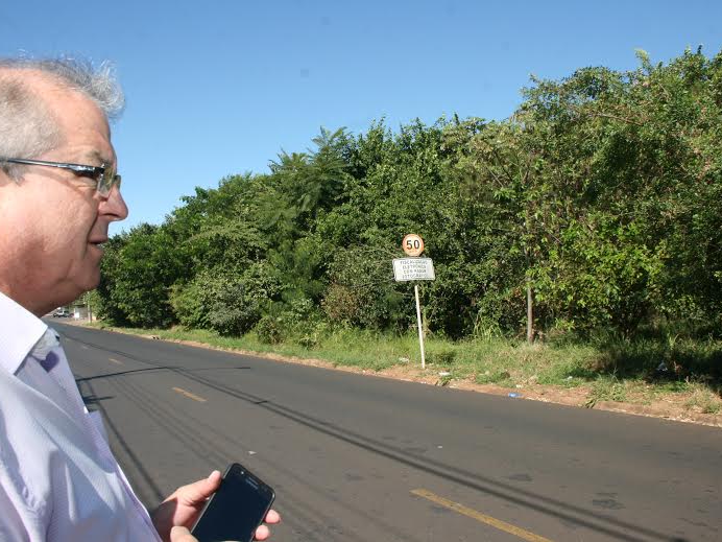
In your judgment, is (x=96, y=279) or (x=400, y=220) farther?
(x=400, y=220)

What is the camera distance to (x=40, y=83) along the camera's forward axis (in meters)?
1.34

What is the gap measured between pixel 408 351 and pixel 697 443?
36.6ft

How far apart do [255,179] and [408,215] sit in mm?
20691

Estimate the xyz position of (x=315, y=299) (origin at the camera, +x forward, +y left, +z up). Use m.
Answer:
(27.43, 1.95, -1.21)

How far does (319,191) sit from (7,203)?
89.1 ft

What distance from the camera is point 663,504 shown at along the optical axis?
5.66 metres

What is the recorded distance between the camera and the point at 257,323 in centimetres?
2965

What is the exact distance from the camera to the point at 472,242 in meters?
20.4

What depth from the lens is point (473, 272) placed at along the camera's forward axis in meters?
20.2

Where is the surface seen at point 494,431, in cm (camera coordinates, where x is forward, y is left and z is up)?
(874, -181, -218)

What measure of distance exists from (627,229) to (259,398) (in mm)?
7398

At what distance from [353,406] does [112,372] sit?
884cm

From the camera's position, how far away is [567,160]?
14402mm

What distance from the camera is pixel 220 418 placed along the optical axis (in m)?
10.0

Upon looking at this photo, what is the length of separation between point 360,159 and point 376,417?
66.3ft

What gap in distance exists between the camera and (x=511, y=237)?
18161 mm

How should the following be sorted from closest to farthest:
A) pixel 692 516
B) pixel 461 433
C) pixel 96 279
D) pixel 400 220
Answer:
pixel 96 279, pixel 692 516, pixel 461 433, pixel 400 220

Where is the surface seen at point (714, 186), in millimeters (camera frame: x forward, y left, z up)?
(8693, -4739, 1135)

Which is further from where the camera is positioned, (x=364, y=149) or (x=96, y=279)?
(x=364, y=149)

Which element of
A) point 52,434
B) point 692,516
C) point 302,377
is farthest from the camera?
point 302,377

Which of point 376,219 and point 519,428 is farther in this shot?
point 376,219

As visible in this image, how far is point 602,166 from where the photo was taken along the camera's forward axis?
10992 millimetres
